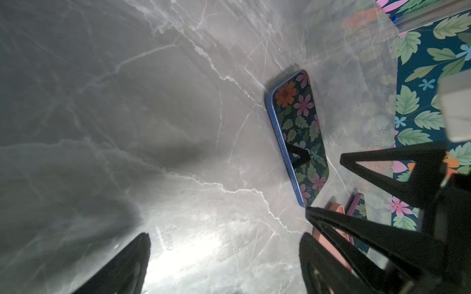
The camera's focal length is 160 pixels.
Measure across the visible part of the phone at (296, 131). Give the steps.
Actual size ≈ 14.8 cm
Edges: (284, 81), (313, 200)
Size in pixels = √((313 − 284)² + (200 − 81)²) = 122 px
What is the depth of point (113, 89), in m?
0.096
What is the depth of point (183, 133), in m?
0.120
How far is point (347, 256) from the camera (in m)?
0.131
